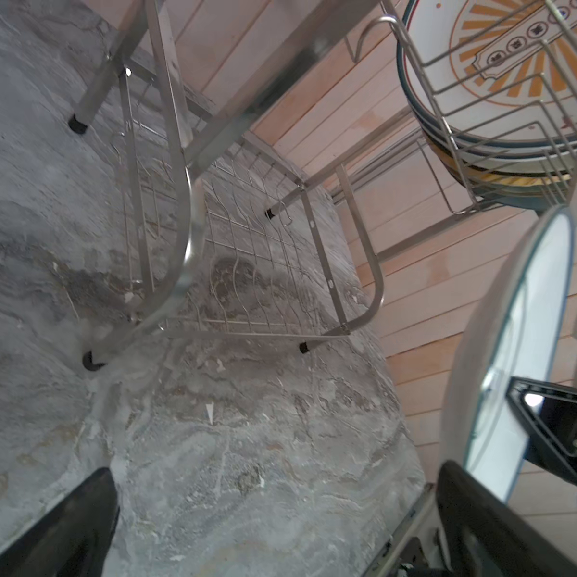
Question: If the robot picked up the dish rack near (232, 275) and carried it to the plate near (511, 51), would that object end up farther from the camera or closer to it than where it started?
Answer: Closer.

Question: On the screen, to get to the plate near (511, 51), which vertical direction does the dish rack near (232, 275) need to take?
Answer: Up.

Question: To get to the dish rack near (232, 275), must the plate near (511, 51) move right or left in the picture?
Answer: Left.

